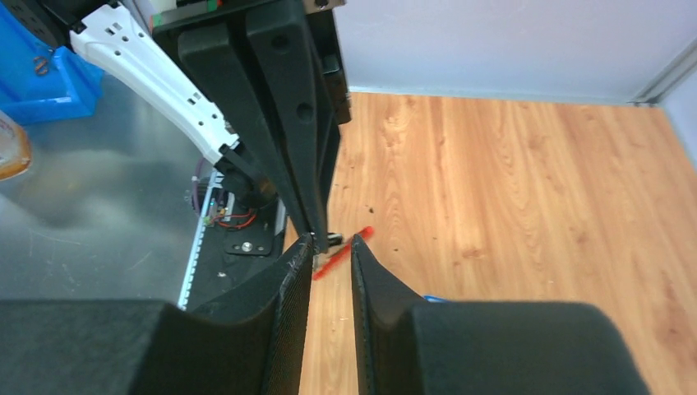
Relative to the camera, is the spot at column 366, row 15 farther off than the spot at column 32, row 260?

Yes

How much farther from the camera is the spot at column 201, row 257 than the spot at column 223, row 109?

About 35.8 centimeters

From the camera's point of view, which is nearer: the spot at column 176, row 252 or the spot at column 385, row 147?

The spot at column 176, row 252

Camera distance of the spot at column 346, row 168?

About 60.1 centimeters

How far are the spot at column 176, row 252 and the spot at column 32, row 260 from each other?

About 20.3 centimeters

